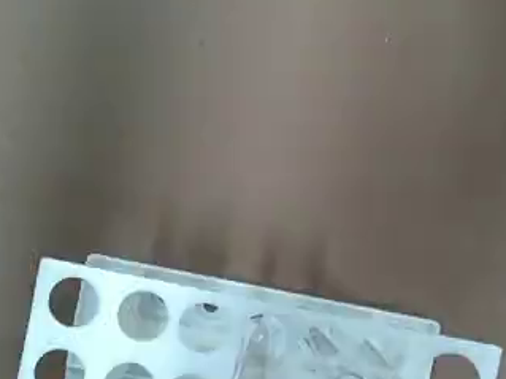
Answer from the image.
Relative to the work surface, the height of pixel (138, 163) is 0 cm.
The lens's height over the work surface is 38 cm.
